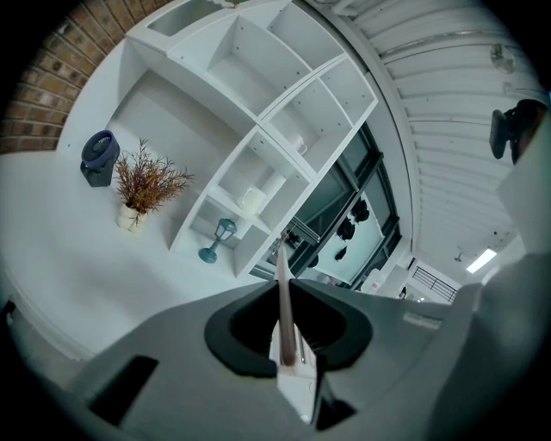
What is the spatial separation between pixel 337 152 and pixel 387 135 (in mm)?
1431

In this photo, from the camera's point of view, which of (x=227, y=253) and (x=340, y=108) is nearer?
(x=340, y=108)

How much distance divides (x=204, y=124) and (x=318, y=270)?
1991 millimetres

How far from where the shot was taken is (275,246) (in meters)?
1.400

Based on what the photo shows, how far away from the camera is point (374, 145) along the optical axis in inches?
52.85

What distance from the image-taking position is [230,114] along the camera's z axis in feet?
1.242

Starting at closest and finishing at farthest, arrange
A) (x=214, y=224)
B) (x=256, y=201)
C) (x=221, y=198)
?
(x=221, y=198) < (x=256, y=201) < (x=214, y=224)

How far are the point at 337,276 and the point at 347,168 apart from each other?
5.850 feet

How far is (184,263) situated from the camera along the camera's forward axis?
364mm

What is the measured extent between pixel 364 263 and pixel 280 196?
2.675 metres

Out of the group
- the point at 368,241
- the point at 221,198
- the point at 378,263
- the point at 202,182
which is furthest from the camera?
the point at 378,263

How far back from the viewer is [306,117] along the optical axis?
57.9 cm

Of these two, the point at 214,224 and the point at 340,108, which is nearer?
the point at 340,108

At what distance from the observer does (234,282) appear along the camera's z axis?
18.13 inches

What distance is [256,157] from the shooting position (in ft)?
2.163

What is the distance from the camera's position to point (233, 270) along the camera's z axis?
52.3cm

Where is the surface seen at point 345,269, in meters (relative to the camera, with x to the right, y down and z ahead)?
(1.200, 0.906, 2.072)

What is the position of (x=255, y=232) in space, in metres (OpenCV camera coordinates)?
(-0.104, 0.062, 0.577)

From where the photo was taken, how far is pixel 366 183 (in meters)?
1.398

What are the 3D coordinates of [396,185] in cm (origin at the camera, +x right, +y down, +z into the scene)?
(193.0, -53.6, 165.0)

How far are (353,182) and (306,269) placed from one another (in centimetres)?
129.6

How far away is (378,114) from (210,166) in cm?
173.3

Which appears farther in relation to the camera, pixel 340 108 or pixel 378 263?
pixel 378 263
